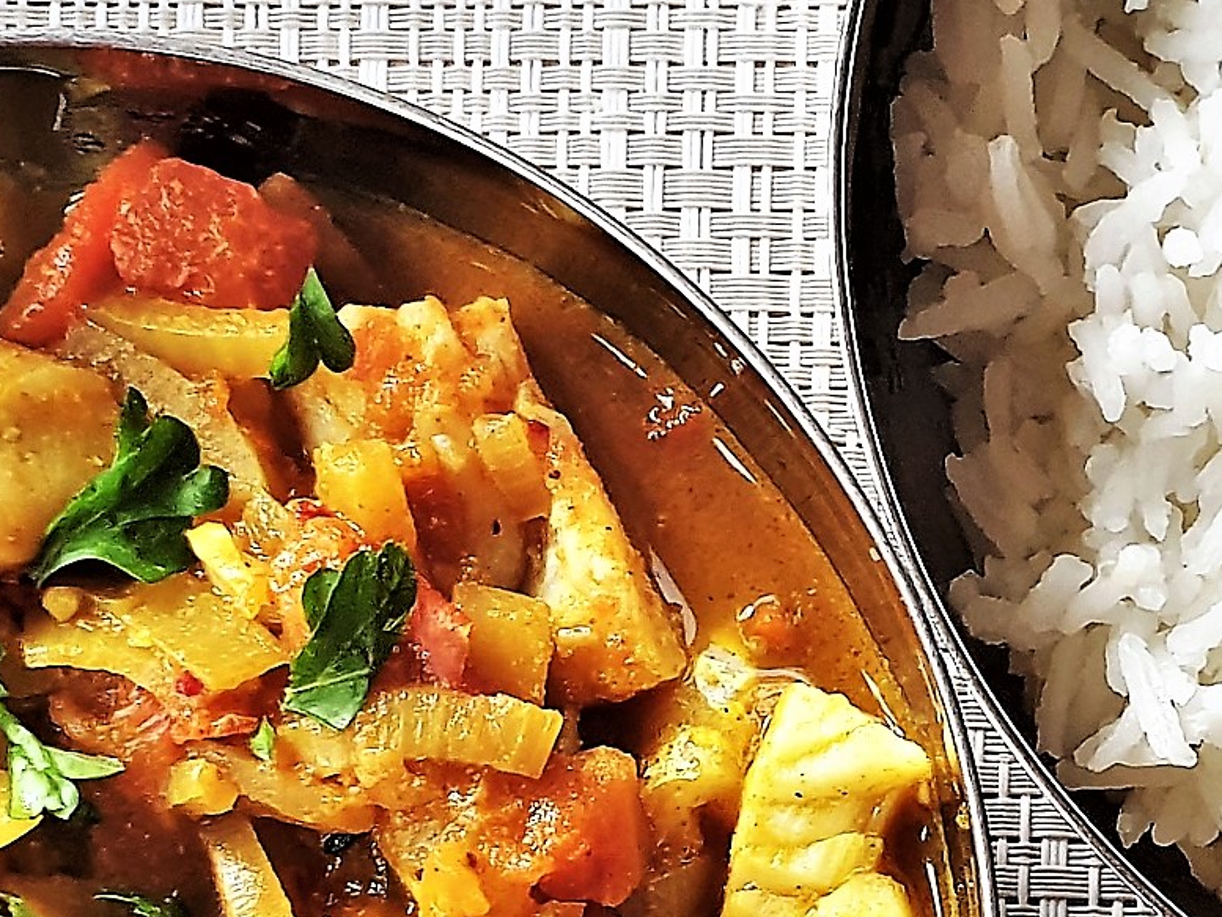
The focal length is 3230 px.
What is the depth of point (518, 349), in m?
0.29
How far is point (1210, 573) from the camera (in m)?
0.30
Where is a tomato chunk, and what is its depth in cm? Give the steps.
Location: (76, 254)
Edges: (18, 342), (151, 140)
Apparent size = √((151 − 18)² + (342 − 140)²) = 242 px
True size ≈ 2.1 cm
Distance from the camera = focal length × true size / apparent size = 3230 × 2.1 / 242 = 28.0 cm
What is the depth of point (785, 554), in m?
0.29
